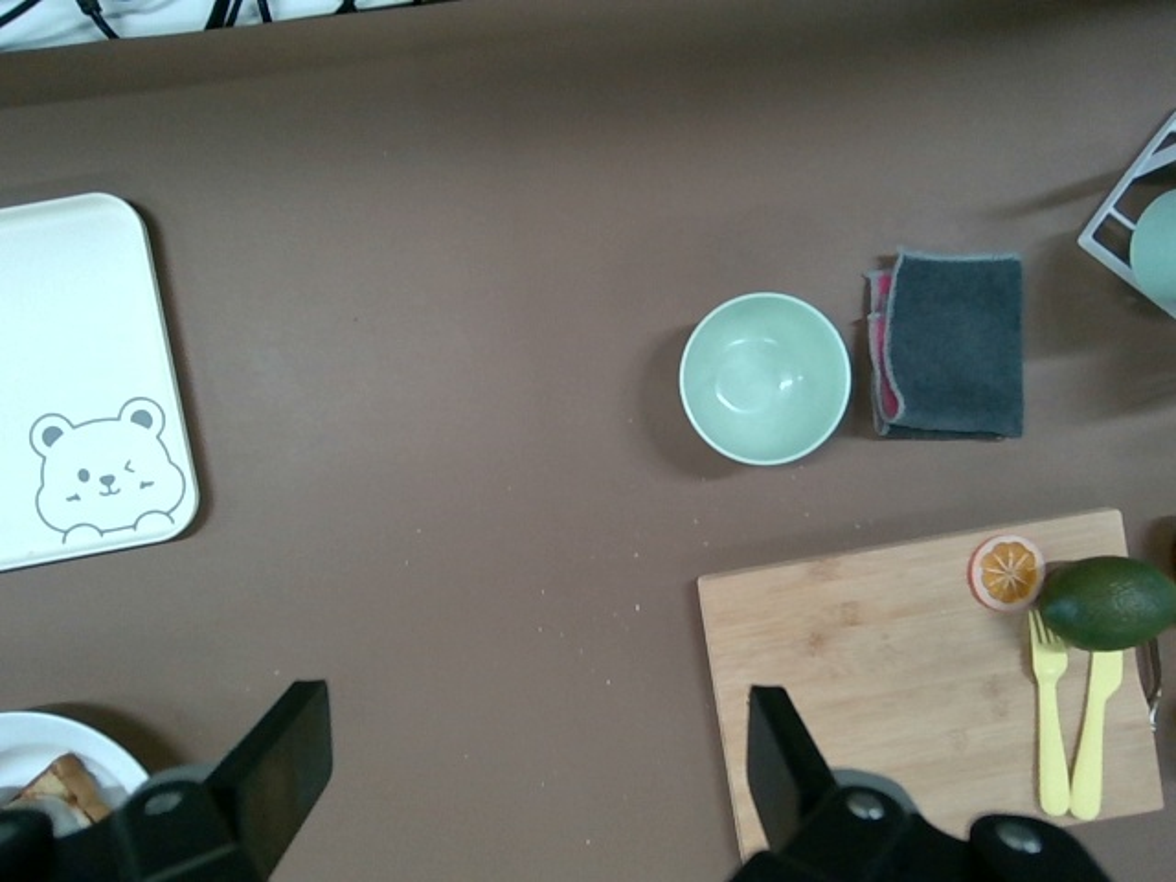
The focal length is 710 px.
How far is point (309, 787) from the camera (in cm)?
14.0
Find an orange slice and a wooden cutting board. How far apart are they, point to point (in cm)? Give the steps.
Orange slice: pixel (1006, 568), depth ≈ 53.3 cm
Wooden cutting board: pixel (908, 680), depth ≈ 53.9 cm
Difference across the image ≈ 11.2 cm
Depth difference = 53.9 − 53.3 = 0.6 cm
Distance = √(difference across the image² + depth difference²) = √(11.2² + 0.6²) = 11.2 cm
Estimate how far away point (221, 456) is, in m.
0.55
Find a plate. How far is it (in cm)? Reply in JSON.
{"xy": [33, 735], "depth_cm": 53.0}
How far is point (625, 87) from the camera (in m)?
0.54
